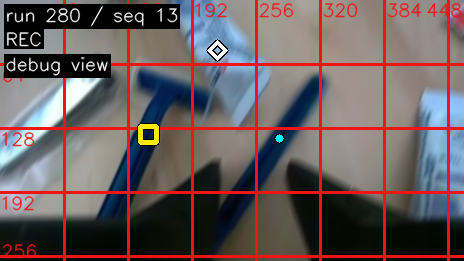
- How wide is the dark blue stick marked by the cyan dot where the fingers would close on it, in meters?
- 0.010 m
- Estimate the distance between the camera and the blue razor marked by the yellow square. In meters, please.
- 0.105 m
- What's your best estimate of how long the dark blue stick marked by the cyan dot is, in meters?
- 0.094 m
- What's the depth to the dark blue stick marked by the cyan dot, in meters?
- 0.116 m
